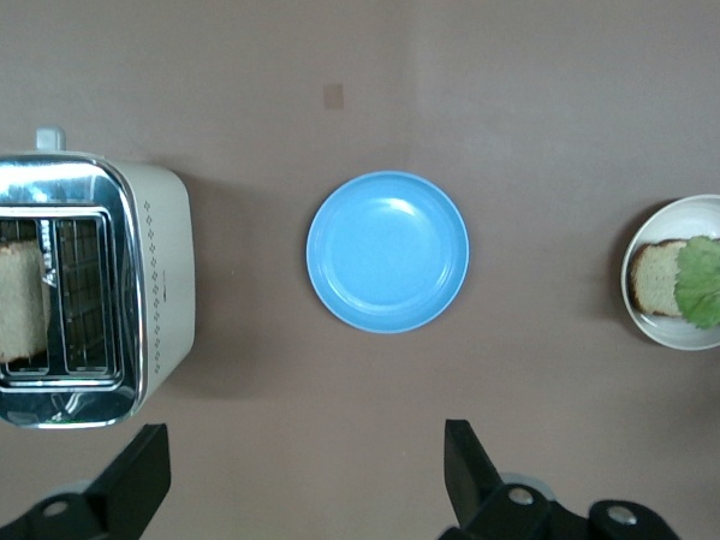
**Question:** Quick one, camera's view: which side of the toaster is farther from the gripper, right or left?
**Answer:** left

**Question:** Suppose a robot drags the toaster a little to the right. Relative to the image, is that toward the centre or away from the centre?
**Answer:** toward the centre

